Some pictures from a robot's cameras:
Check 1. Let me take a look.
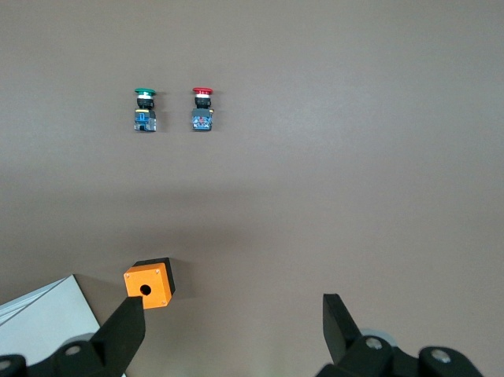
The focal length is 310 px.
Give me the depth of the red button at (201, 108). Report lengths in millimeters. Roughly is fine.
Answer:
576
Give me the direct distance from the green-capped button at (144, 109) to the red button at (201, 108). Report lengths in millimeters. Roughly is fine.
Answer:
107
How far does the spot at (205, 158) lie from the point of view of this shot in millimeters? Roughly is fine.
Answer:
612
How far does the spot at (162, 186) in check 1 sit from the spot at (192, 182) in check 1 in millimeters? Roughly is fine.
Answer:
64
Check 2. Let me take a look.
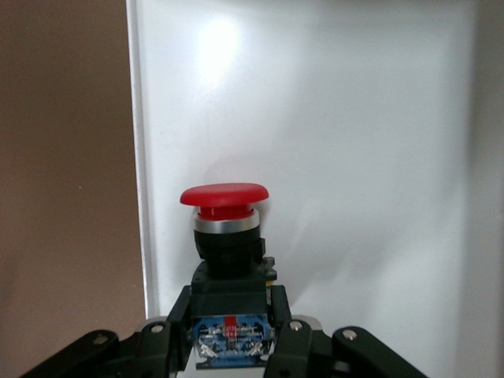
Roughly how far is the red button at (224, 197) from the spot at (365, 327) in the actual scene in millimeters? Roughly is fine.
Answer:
124
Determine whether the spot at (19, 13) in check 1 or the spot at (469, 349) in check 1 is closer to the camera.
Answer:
spot at (19, 13) in check 1
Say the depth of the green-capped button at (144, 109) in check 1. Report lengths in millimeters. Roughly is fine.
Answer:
569
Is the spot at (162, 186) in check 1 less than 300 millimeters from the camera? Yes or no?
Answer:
no
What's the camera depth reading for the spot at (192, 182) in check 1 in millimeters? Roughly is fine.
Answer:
619
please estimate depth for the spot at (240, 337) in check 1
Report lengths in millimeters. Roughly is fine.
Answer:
668
